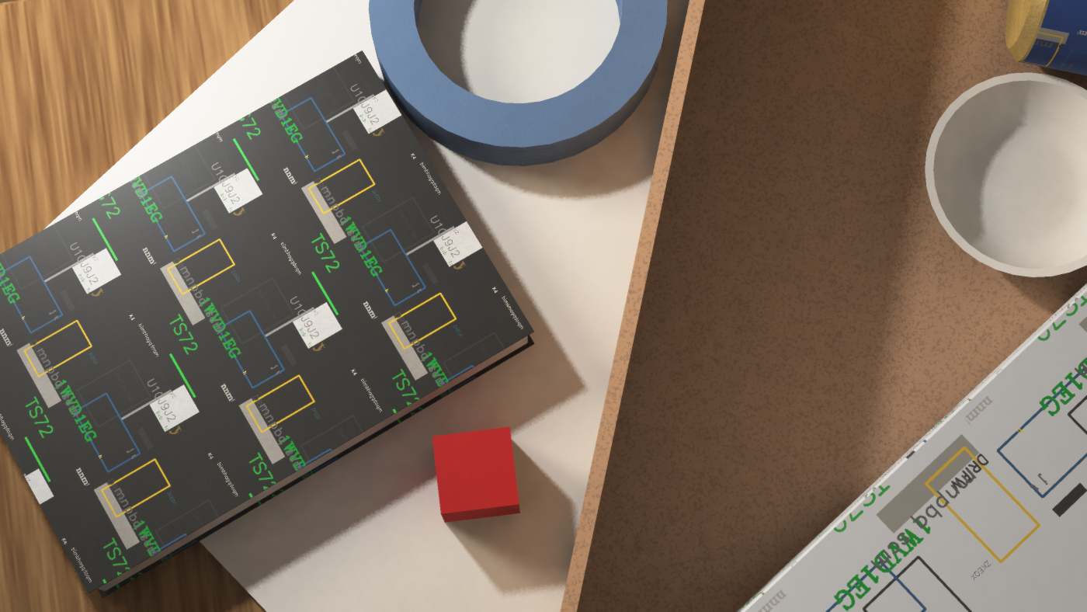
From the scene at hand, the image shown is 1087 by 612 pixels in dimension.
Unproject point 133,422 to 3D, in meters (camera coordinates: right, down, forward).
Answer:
(-0.143, 0.040, 0.695)

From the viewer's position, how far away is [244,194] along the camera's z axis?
2.337 feet

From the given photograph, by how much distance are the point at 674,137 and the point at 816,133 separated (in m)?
0.095

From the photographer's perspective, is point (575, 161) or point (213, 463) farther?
point (575, 161)

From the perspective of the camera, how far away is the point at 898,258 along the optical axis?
72.8 cm

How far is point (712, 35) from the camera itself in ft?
2.448

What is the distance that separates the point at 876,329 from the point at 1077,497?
0.361 ft

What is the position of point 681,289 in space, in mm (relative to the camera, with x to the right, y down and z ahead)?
(50, -6, 725)

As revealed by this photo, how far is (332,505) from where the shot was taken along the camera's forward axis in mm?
711

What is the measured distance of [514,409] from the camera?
719 mm

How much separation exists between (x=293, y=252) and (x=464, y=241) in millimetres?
61

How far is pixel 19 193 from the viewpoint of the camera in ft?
2.425

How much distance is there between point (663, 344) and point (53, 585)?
23.3cm

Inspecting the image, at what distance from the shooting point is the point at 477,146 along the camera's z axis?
28.38 inches

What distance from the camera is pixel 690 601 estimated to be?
2.300ft

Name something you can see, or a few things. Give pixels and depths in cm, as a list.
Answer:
- bowl (1014,174): 73.0 cm
- book (239,323): 70.2 cm
